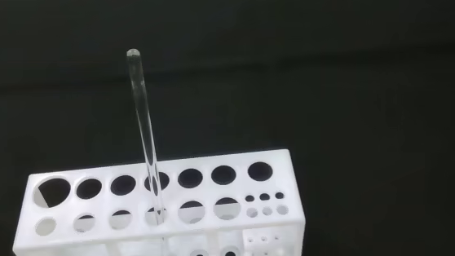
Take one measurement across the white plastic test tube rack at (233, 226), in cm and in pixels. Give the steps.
True size ≈ 22.7 cm
Edge pixels: (20, 216), (304, 216)
Apparent size = 304 - 20 = 284 px
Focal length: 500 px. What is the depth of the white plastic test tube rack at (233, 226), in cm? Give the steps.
Distance = focal length × true size / apparent size = 500 × 22.7 / 284 = 40.0 cm
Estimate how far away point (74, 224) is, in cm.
39.9
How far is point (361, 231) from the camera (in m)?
0.478
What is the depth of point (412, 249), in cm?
46.2
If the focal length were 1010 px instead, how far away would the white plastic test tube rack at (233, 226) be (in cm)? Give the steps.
Distance = focal length × true size / apparent size = 1010 × 22.7 / 284 = 80.7 cm
